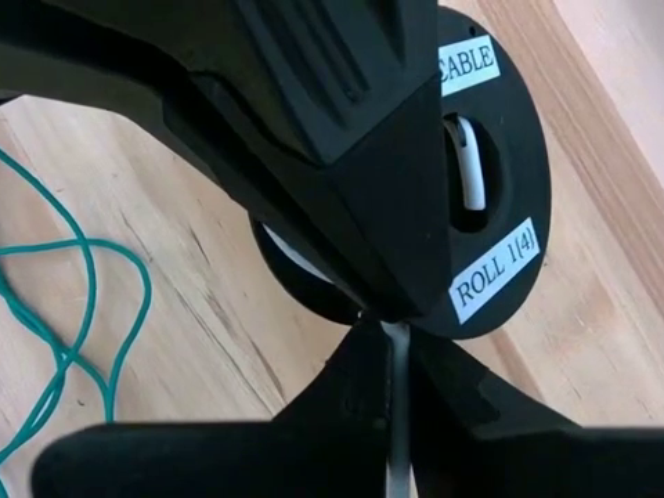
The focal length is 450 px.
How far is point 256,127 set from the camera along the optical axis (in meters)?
0.051

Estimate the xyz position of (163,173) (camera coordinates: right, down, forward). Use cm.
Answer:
(-6.5, -2.9, 17.6)

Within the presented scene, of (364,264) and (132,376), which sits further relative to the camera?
(132,376)

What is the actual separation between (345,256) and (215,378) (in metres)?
0.123

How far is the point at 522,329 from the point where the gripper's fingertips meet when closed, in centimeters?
8.8

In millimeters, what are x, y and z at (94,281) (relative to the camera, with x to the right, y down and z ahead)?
(-90, 12, 173)

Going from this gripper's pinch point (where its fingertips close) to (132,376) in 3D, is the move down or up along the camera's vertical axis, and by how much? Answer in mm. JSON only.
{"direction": "down", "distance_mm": 29}

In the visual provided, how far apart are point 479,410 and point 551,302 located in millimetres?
131

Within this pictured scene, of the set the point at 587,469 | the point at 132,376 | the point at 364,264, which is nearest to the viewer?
the point at 587,469

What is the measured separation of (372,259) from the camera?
2.58 inches

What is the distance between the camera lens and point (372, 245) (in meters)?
0.063

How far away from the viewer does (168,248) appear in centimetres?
17.4

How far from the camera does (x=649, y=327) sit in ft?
0.565

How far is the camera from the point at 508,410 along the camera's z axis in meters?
0.060

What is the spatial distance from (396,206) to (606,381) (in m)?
0.160

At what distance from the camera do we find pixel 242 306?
0.173 metres

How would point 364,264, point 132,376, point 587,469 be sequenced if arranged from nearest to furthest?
point 587,469 → point 364,264 → point 132,376

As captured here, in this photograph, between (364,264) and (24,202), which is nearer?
(364,264)

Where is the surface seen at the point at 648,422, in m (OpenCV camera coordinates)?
(0.125, 0.069, 0.169)

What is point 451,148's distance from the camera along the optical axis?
8.9cm

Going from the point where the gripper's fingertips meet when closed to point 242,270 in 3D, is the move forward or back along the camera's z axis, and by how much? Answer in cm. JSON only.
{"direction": "forward", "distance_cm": 6.6}

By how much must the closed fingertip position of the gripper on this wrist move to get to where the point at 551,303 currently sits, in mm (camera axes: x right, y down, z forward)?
(71, 3, 64)

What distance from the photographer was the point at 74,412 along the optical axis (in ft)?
0.555

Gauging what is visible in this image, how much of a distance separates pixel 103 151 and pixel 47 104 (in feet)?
0.094

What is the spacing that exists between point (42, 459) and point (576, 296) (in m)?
0.183

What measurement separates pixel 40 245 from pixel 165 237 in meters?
0.047

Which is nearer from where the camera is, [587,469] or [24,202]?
[587,469]
